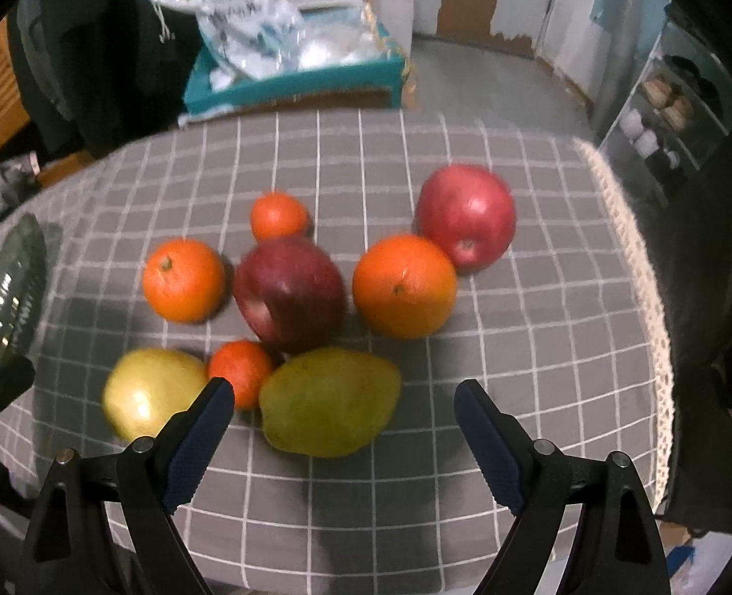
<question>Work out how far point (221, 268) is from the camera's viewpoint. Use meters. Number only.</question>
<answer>0.197</answer>
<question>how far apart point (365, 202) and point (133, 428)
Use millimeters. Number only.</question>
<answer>238</answer>
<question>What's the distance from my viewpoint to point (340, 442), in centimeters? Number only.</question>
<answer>13.7</answer>
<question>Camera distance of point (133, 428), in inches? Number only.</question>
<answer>4.9</answer>
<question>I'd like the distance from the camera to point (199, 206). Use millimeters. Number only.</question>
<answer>245</answer>
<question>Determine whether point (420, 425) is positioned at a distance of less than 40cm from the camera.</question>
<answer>Yes</answer>
